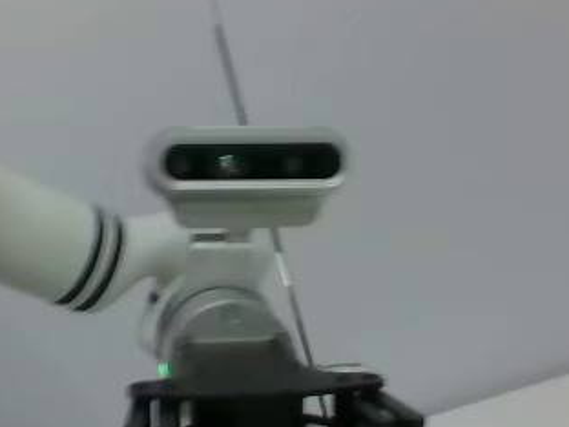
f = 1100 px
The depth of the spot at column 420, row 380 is 94.3 centimetres.
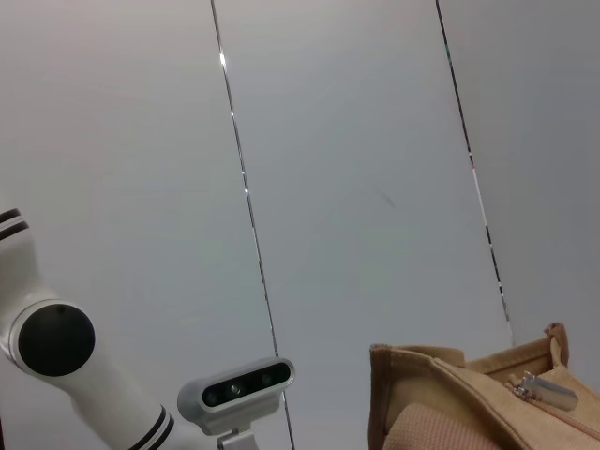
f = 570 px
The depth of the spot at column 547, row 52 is 86.7 centimetres.
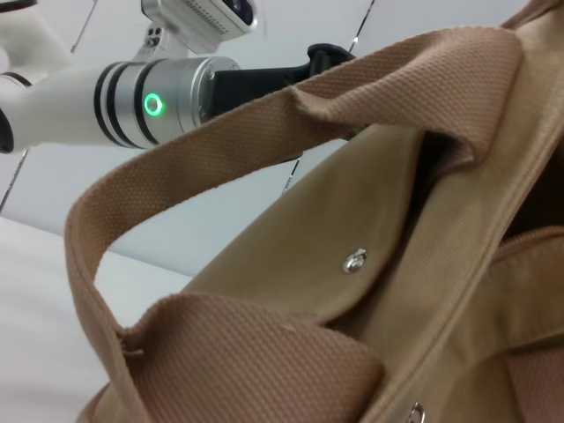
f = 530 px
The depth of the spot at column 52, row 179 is 77.5 centimetres.
